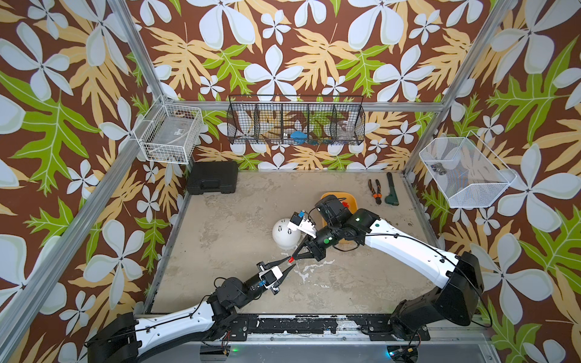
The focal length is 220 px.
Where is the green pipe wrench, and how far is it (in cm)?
(392, 198), 110.2 cm
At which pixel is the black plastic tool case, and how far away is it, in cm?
(215, 177), 120.6 cm
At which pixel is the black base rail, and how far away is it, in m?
(376, 327), 0.756 m
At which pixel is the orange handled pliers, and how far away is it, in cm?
(378, 196), 110.7 cm
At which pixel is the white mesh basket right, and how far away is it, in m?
(449, 160), 0.916 m
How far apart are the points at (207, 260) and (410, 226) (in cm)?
90.7
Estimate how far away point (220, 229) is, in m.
1.007
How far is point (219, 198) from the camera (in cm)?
111.0
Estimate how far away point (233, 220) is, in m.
1.033
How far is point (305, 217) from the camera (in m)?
0.669
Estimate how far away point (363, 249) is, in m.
0.941
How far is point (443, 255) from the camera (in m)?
0.455
